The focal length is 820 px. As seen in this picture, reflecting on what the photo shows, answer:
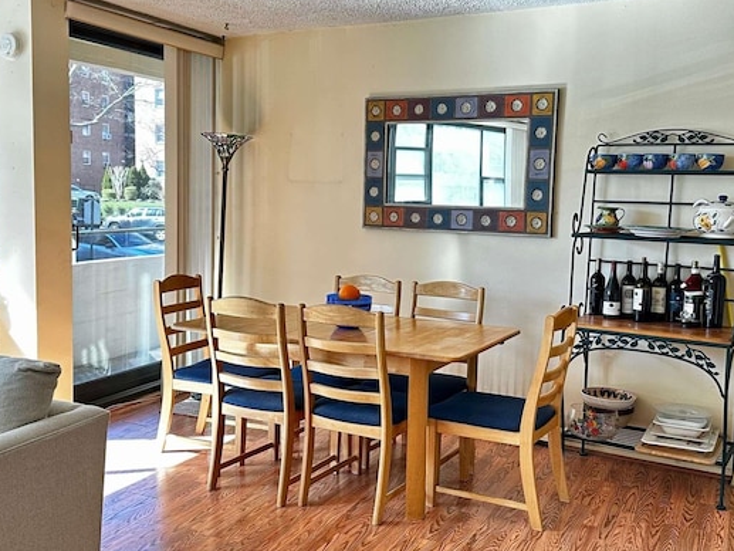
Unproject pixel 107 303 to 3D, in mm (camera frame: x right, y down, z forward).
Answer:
(-1574, 168, 4941)

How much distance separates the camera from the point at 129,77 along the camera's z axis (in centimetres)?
492

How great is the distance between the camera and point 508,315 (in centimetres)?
458

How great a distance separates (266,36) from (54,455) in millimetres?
3369

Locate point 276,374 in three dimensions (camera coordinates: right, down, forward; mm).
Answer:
(-440, 477, 3963)

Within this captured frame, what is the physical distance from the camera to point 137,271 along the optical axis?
512 cm

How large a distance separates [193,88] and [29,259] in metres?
1.70

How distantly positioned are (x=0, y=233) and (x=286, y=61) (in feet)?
6.56

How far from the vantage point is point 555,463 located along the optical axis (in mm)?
3581

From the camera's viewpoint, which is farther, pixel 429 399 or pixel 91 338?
pixel 91 338

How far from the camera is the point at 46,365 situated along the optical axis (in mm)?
2536

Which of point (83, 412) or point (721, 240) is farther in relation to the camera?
point (721, 240)

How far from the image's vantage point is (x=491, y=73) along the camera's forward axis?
4.52 metres

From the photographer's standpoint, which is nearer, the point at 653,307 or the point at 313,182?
the point at 653,307

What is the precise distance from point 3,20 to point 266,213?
1.89 metres

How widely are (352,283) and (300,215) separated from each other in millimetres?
870

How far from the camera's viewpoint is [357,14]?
15.0ft

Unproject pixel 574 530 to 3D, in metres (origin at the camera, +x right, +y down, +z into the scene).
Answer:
(0.83, 1.02, 3.32)

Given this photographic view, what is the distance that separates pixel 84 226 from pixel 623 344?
120 inches

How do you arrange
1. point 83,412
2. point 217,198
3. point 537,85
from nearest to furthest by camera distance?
point 83,412 < point 537,85 < point 217,198

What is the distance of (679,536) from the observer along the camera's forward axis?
10.8 feet

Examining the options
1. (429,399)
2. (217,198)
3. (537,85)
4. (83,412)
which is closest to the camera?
(83,412)

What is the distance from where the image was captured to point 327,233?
5057 millimetres
